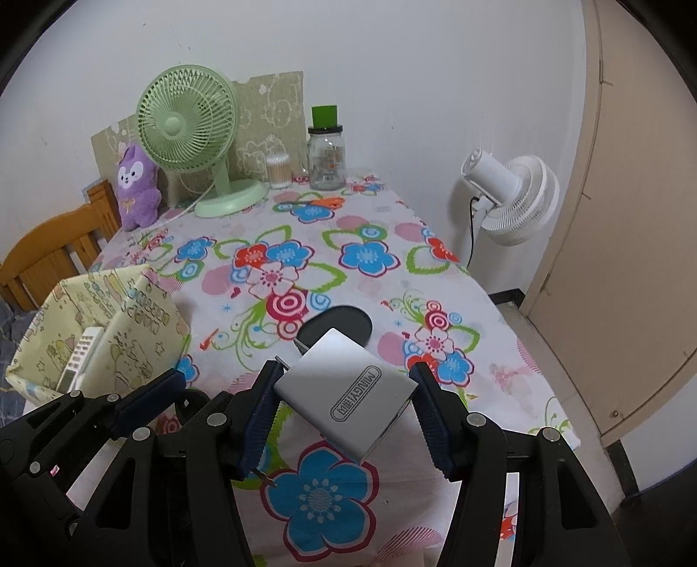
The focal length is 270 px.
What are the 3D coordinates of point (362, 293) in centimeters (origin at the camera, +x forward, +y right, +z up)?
(30.4, 1.9, 0.6)

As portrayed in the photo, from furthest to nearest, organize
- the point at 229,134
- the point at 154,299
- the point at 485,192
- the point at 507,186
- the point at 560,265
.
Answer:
the point at 560,265 → the point at 485,192 → the point at 507,186 → the point at 229,134 → the point at 154,299

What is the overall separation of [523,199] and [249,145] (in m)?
0.695

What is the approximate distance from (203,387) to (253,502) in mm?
116

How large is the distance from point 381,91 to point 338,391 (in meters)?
0.696

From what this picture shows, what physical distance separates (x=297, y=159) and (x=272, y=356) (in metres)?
0.544

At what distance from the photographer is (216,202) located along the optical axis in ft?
1.594

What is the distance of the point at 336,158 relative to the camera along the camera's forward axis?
496 millimetres

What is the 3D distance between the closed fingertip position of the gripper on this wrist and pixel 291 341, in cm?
13.9

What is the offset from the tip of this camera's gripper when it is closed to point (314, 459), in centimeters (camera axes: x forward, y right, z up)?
(4.4, -2.5, -8.3)

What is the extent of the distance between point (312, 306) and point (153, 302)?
0.166 metres

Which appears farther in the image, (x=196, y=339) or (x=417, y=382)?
(x=196, y=339)

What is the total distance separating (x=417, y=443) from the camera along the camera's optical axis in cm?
18.0

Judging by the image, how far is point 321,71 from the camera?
45.8cm

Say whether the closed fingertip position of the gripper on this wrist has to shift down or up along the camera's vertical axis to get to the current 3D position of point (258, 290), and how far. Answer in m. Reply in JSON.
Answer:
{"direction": "up", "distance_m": 0.046}

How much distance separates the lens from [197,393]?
12.5 centimetres

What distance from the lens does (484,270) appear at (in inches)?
41.54

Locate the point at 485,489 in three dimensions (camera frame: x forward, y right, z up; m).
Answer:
(0.046, 0.034, -0.046)

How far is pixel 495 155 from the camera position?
0.680m

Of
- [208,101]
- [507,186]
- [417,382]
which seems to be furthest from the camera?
[507,186]

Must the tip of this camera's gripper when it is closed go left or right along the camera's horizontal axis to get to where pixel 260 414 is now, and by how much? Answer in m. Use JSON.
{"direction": "left", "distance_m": 0.031}

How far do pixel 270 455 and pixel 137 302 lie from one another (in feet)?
0.545

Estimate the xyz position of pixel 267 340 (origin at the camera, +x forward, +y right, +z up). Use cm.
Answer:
(25.7, -7.9, -4.2)

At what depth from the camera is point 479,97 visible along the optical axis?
54.0 centimetres

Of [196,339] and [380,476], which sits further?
[196,339]

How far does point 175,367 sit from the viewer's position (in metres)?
0.230

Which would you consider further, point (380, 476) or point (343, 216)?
point (343, 216)
